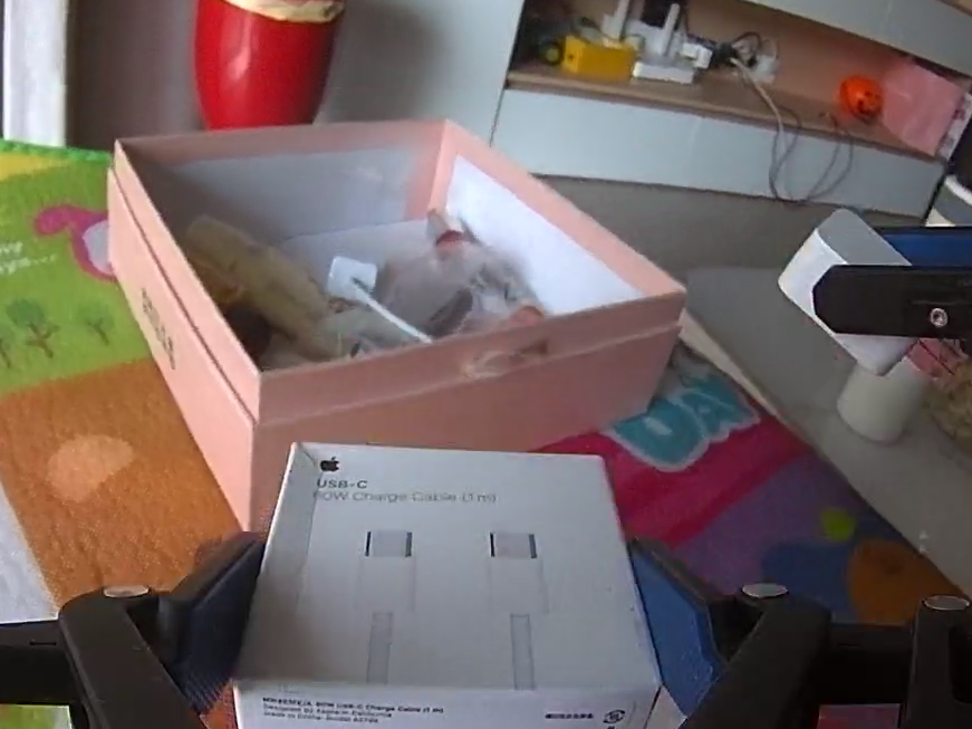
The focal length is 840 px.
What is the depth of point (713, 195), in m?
2.227
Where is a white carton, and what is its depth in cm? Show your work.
Position in the image: (446, 612)
Edge pixels: (253, 603), (643, 620)
Size in pixels = sqrt((643 - 253)^2 + (620 - 603)^2) = 390 px
True size ≈ 5.8 cm
Distance = focal length * true size / size in pixels = 840 * 5.8 / 390 = 12.5 cm
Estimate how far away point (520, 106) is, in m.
1.915
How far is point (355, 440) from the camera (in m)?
0.282
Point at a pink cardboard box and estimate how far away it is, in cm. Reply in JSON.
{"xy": [316, 193], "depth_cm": 45.2}
